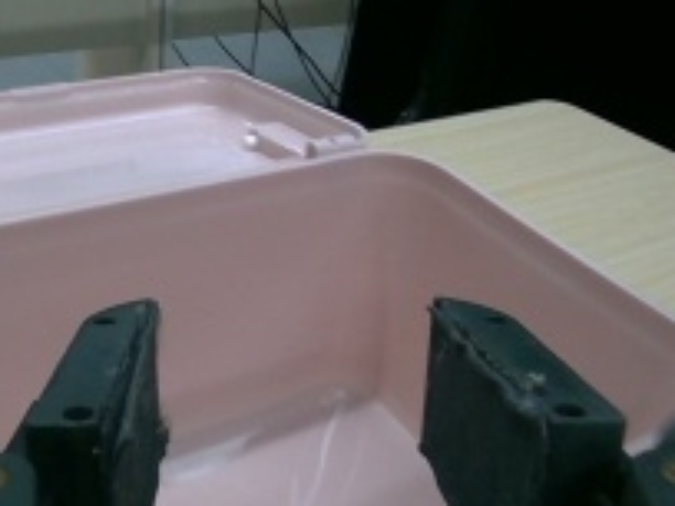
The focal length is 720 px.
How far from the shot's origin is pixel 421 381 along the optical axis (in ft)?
1.070

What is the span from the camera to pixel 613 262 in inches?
19.98

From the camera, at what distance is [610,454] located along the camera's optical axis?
73mm

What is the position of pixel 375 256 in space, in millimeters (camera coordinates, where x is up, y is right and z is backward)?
(-2, 16, -323)

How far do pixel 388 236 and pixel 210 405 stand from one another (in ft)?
0.357

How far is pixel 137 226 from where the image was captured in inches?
9.83

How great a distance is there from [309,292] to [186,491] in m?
0.101

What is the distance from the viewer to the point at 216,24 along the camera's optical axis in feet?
5.483

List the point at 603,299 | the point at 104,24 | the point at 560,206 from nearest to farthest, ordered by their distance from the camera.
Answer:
the point at 603,299
the point at 560,206
the point at 104,24

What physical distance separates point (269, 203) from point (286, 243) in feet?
0.074

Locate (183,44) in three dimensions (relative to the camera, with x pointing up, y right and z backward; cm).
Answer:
(55.0, -41.0, -190.3)

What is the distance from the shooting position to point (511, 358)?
0.284 ft

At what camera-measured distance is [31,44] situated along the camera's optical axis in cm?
147.6

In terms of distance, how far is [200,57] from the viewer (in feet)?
6.355

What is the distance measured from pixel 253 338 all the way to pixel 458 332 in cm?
22.6

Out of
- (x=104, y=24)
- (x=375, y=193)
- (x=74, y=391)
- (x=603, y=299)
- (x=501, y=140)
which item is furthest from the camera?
(x=104, y=24)

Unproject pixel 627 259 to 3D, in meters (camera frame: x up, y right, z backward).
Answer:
(-0.006, 0.193, -0.515)

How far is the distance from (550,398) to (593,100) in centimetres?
133.0

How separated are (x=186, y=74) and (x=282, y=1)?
1.403 metres

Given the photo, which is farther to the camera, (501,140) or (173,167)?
(501,140)

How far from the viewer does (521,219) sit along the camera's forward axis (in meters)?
0.269

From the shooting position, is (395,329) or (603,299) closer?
(603,299)

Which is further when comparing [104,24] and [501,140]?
[104,24]
